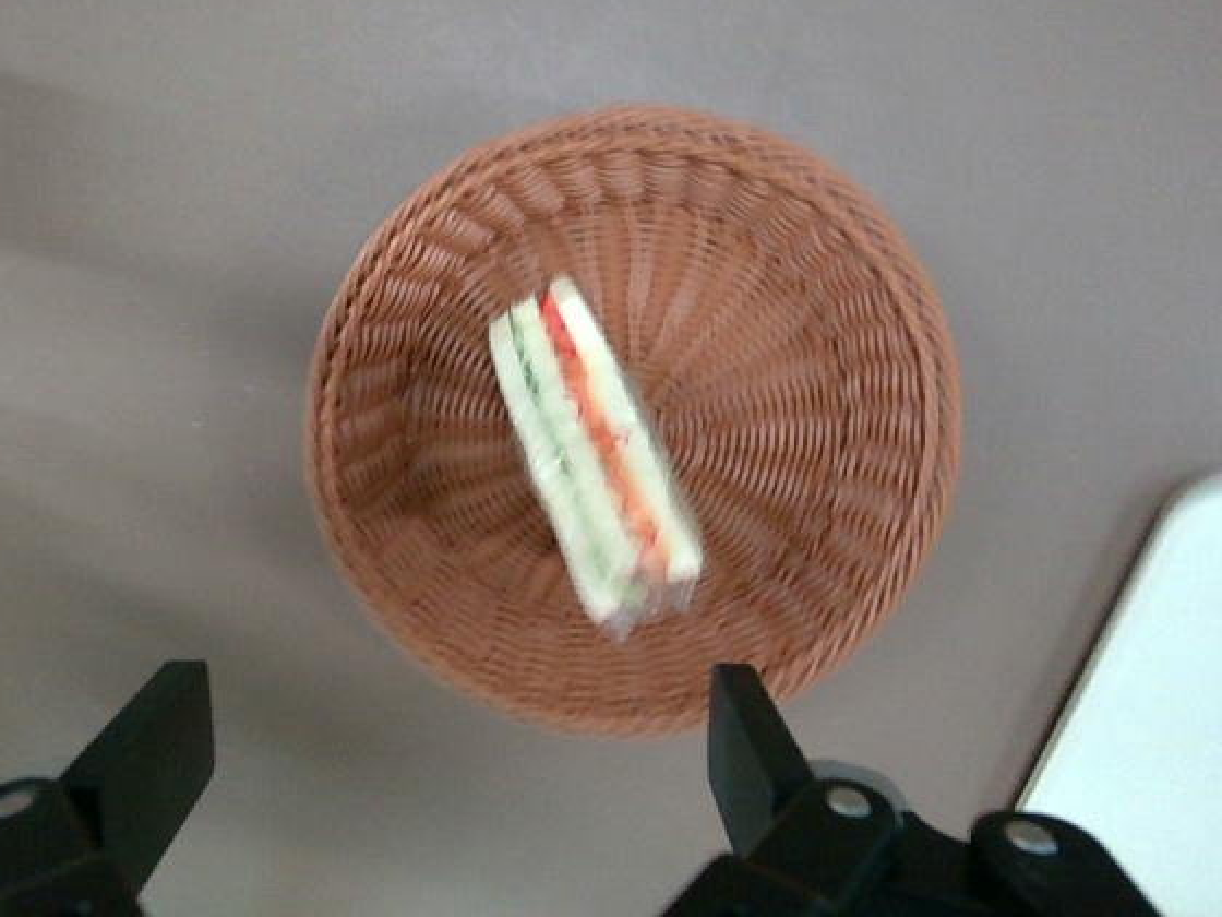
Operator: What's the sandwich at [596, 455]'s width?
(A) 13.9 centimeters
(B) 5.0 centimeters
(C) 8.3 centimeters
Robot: B
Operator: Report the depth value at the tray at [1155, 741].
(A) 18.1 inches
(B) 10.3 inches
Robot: A
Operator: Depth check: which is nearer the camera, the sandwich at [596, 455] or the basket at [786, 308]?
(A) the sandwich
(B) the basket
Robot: A
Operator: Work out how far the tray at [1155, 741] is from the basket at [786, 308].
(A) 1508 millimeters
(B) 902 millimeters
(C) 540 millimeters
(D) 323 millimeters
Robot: D
